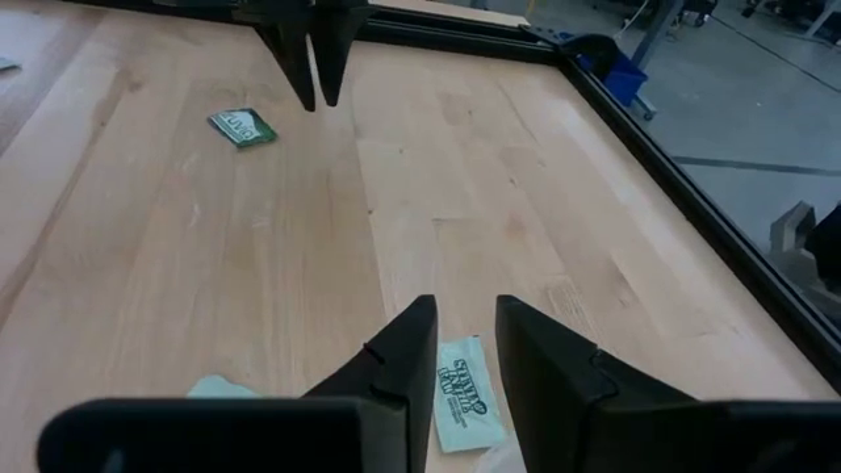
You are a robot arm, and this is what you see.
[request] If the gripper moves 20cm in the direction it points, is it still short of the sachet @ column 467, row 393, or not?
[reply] No
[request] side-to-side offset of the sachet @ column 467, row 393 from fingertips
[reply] In the left-right direction, the sachet @ column 467, row 393 is displaced from the claw by 0.012m right.
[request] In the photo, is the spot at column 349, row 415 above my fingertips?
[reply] No.
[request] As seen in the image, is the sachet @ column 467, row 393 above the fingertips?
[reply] No.
